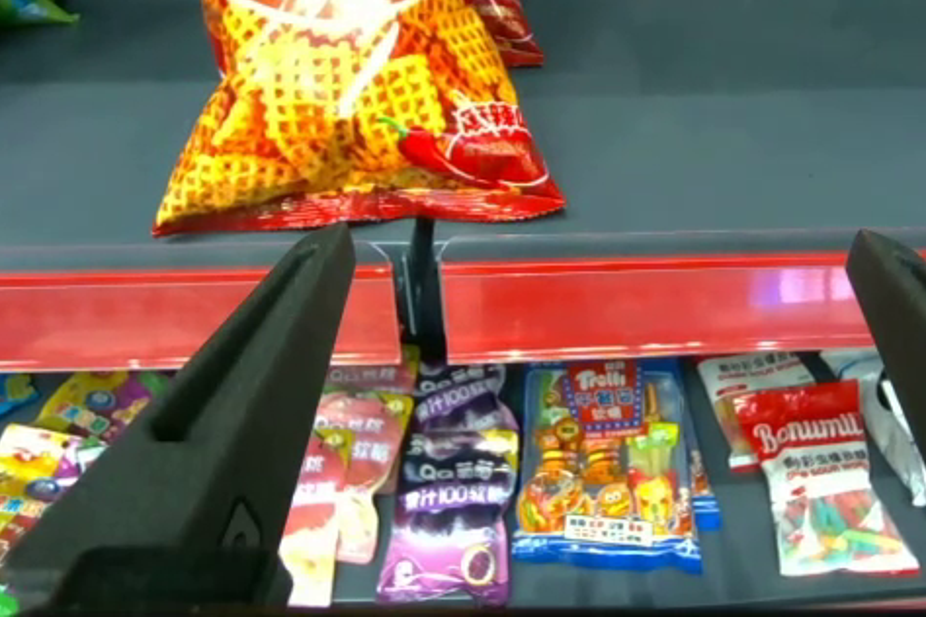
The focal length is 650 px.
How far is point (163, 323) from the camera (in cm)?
22.1
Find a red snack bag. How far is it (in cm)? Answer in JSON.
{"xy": [839, 535], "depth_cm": 48.9}
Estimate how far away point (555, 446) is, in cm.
51.6
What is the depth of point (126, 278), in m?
0.21
